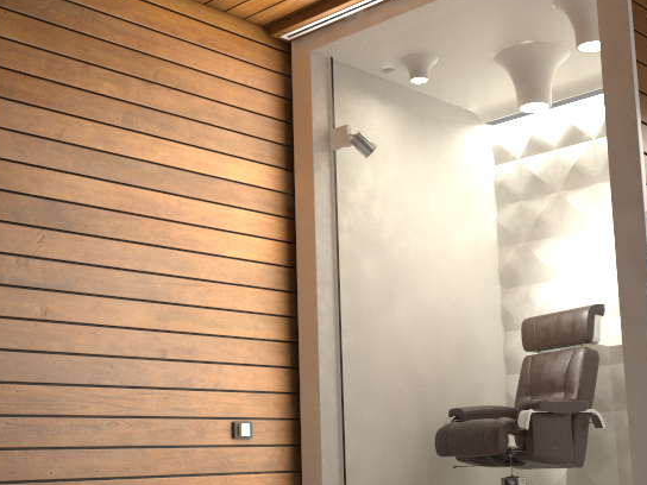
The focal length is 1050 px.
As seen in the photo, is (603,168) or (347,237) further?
(603,168)

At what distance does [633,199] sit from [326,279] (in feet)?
5.99

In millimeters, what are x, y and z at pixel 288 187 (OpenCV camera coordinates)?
(-187, -296, 5704)

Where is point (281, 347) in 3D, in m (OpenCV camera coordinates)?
(-0.22, 0.55, 5.46)

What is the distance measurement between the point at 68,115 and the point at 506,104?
116 inches

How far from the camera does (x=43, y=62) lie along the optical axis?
186 inches

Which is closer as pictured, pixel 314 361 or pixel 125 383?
pixel 125 383

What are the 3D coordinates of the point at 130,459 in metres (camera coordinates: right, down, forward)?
(-0.86, 0.97, 4.69)

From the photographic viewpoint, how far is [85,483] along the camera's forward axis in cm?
451

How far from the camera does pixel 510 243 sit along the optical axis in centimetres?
668

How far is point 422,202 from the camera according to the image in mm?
6238

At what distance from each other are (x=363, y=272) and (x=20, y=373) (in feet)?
6.69

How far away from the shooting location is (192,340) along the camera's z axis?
199 inches

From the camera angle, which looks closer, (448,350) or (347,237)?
(347,237)

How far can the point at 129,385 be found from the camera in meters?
4.76

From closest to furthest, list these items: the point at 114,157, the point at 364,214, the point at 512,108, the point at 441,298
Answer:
the point at 114,157 → the point at 364,214 → the point at 441,298 → the point at 512,108

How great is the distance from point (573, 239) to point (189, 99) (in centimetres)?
252

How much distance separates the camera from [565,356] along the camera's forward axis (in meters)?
5.74

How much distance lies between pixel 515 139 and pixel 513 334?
1258mm

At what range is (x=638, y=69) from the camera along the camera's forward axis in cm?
437

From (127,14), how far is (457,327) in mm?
2623

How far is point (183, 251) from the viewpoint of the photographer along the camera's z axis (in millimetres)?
5140

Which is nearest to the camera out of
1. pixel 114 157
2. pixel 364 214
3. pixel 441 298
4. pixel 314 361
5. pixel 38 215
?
pixel 38 215
